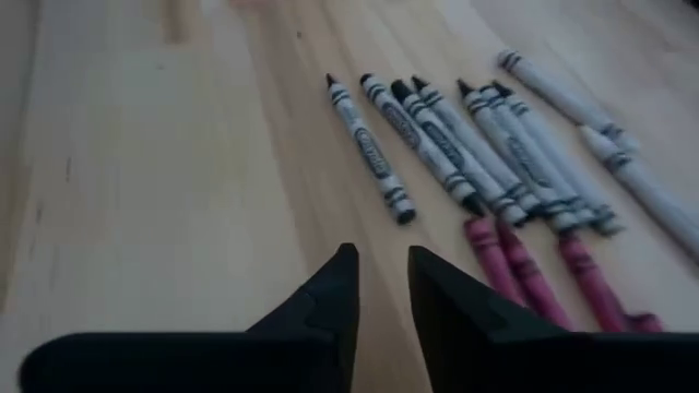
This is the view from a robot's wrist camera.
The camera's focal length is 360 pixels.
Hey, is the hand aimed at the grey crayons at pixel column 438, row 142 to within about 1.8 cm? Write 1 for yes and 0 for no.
0
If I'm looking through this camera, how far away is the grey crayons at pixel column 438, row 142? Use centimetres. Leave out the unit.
16.1
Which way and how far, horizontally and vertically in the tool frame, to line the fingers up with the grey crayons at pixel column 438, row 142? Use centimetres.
right 2.8 / up 2.2
